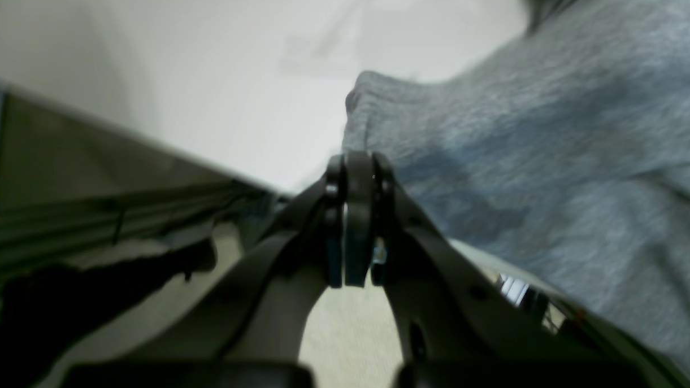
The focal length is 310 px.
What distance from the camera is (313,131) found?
9.74 inches

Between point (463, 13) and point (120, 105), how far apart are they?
12.78 inches

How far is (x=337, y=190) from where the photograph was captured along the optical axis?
4.06 inches

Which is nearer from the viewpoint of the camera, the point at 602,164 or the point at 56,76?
the point at 602,164

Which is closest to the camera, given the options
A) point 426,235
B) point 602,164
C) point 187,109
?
point 426,235

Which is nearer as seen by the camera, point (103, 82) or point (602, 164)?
point (602, 164)

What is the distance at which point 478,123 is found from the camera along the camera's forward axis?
7.59 inches

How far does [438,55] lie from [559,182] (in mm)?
120

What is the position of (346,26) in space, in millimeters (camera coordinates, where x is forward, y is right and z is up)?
(235, 2, 127)

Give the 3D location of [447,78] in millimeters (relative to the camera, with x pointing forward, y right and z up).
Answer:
(214, 72, 81)

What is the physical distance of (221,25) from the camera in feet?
0.885

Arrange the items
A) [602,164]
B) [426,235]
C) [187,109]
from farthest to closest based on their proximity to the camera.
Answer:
[187,109] > [602,164] > [426,235]

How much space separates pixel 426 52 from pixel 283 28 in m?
0.117

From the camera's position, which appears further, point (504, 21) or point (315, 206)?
point (504, 21)

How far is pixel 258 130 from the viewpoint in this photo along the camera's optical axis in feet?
0.864

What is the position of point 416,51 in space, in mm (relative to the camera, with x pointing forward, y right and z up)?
(220, 52, 102)

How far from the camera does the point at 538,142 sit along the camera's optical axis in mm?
196

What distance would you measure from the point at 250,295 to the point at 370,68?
0.206m

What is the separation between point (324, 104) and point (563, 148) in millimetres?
170

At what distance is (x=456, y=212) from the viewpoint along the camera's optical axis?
0.203 meters

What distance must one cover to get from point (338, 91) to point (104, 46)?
0.856ft

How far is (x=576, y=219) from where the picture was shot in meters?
0.202

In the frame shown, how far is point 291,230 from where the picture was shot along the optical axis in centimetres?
8.7
